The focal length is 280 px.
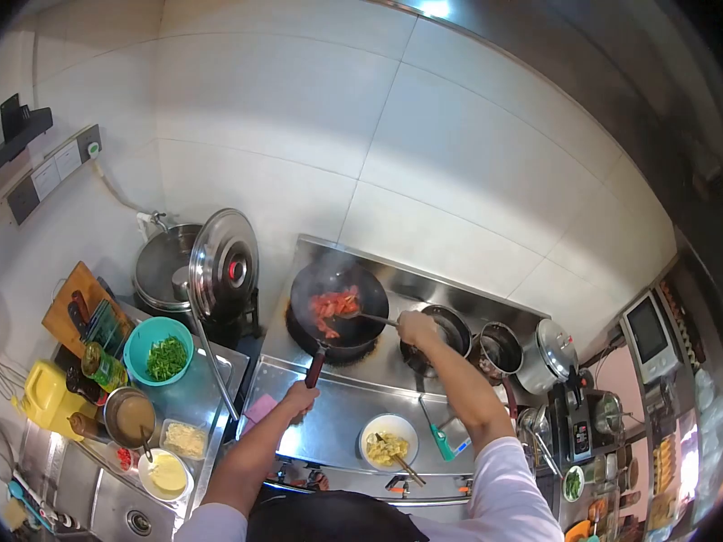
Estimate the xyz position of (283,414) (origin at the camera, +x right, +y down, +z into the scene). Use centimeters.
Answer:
(-15.9, 29.6, 50.2)

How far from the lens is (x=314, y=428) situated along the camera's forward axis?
770 mm

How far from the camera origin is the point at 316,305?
37.40 inches

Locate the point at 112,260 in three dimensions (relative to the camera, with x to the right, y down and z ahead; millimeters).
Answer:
(-909, -50, 707)

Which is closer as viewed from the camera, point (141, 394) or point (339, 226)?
point (141, 394)

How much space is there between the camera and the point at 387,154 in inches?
30.11

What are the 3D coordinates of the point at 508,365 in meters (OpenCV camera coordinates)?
(0.613, 0.385, 0.984)

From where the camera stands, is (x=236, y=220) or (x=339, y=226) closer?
(x=236, y=220)

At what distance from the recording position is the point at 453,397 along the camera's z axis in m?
0.437

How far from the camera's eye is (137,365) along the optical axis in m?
0.581

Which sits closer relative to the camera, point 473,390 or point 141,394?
point 473,390

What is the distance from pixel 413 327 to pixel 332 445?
1.554 feet

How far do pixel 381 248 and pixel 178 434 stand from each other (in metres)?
0.914

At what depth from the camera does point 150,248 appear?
0.824 meters

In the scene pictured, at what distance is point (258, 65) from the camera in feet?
1.976

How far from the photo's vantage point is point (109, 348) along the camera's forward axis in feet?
1.692

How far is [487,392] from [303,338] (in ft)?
1.937

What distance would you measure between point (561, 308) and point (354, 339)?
1063 millimetres

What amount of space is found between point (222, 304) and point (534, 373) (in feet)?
4.256

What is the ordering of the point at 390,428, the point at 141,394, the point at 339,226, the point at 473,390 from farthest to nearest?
the point at 339,226 → the point at 390,428 → the point at 141,394 → the point at 473,390

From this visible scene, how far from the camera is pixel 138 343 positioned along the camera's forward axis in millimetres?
610

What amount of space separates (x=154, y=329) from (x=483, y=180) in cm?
112.6

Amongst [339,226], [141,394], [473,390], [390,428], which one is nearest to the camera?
[473,390]
